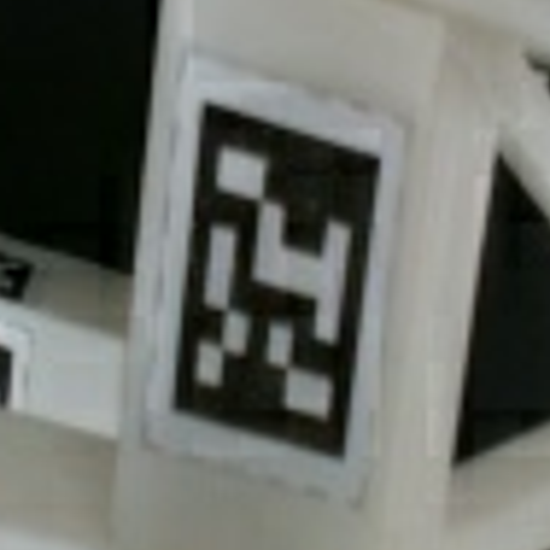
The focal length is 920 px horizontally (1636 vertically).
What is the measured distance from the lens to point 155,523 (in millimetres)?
107

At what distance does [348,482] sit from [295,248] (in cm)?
1.7

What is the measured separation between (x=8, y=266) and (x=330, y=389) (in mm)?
101

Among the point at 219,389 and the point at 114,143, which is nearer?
the point at 219,389

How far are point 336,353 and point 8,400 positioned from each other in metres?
0.090

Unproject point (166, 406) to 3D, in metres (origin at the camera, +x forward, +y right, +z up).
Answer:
(0.106, -0.013, -0.009)

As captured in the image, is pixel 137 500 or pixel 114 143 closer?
pixel 137 500

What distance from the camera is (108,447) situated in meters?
0.126

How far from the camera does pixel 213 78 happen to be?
4.06 inches

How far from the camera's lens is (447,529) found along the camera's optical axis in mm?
118

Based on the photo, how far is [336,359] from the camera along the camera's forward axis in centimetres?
10.8

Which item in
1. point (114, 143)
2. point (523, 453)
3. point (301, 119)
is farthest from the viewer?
point (114, 143)

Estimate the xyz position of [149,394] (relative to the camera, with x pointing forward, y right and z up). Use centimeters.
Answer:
(10.6, -1.5, -0.8)

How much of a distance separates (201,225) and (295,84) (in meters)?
0.014

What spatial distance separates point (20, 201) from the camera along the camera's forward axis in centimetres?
19.8

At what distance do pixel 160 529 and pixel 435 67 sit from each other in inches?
1.70

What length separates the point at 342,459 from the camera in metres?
0.109

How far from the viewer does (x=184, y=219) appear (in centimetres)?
10.4

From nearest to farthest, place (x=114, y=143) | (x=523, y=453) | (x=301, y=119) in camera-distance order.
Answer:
(x=301, y=119), (x=523, y=453), (x=114, y=143)

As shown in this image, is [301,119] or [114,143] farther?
[114,143]

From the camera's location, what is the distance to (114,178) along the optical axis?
20.0 centimetres

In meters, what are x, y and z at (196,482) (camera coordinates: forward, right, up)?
(0.107, -0.009, -0.014)

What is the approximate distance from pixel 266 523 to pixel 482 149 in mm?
36
